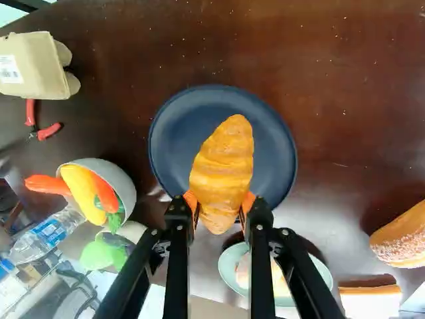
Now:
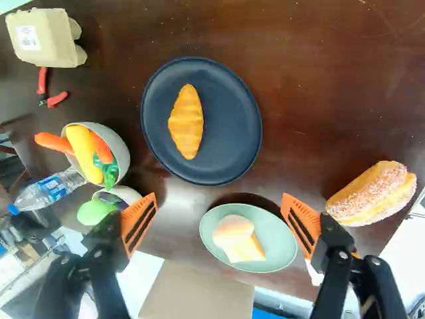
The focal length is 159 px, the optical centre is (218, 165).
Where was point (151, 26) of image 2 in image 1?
[158, 49]
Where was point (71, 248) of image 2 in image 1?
[74, 266]
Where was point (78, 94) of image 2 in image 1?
[73, 124]
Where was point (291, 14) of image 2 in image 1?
[337, 30]
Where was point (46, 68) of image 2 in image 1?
[34, 100]
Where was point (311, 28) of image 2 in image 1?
[362, 48]
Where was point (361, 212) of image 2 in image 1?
[417, 256]
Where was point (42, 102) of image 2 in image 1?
[31, 135]
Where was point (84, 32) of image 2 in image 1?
[74, 57]
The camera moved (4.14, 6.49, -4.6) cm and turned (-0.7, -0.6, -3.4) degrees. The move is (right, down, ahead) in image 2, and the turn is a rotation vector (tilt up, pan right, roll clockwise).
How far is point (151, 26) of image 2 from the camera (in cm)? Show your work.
Match in image 1: (158, 49)
Lens distortion: small
With the camera's turn undone = (158, 49) rotated by (0.7, 0.6, 3.4) degrees = (166, 43)
Parallax in y = 43 − 26 = 17 px
Pixels from centre = 43 − 165 = -122 px
Depth = (focal length × move down − pixels from centre × move ahead) / parallax = (159 × 6.49 − (-122) × (-4.6)) / 17 = (1031.91 − 561.2) / 17 = 470.71 / 17 = 27.7 cm
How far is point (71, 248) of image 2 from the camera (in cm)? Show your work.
Match in image 1: (74, 266)
Lens distortion: too large to triangulate
Estimated depth ≈ 289.6 cm
